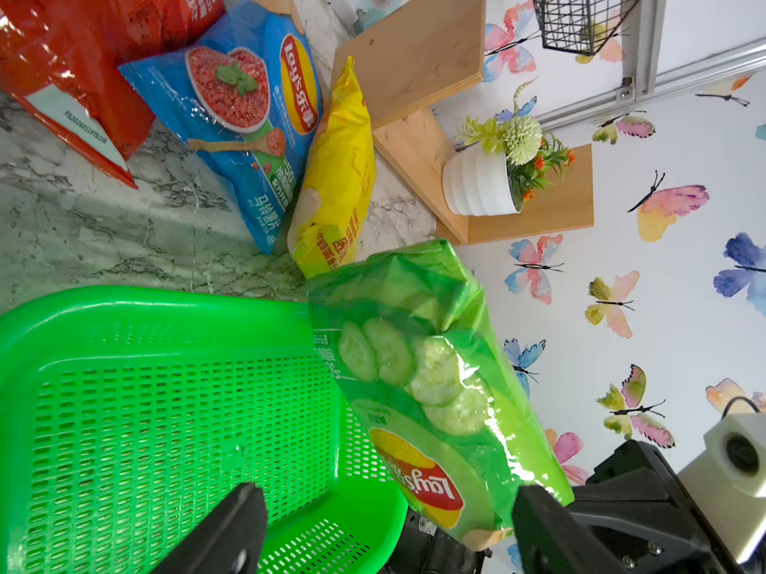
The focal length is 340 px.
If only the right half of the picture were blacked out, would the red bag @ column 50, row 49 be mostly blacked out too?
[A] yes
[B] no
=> [B]
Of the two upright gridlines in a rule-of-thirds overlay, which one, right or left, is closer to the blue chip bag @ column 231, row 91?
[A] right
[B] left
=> [B]
